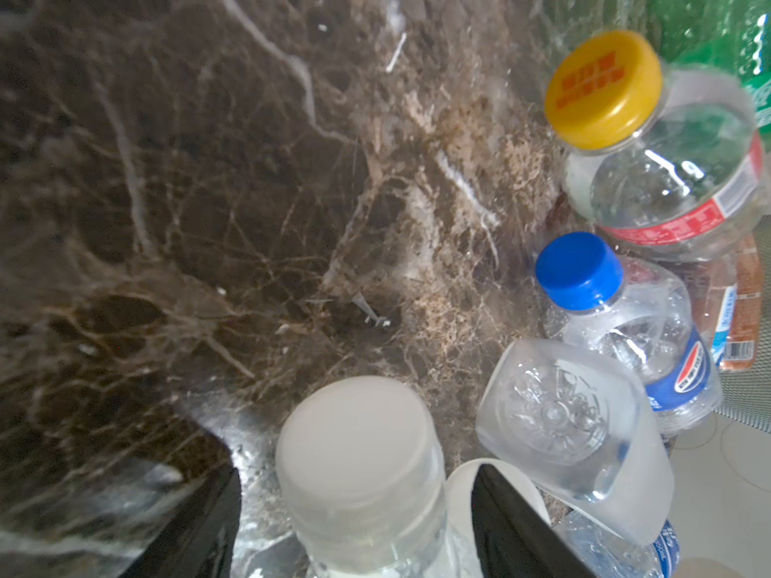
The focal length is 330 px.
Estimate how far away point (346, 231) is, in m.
0.103
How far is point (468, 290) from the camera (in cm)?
14.4
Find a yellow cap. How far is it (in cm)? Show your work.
Position in the image: (603, 95)
Edges: (574, 50), (634, 131)
Span in pixels = sqrt((634 - 574)**2 + (131 - 50)**2) = 101 px
Real span ~ 3.2 cm
Depth = focal length * real span / span in pixels = 330 * 3.2 / 101 = 10.5 cm
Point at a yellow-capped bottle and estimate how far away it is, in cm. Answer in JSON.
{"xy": [665, 176], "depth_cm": 12.5}
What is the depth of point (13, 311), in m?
0.064
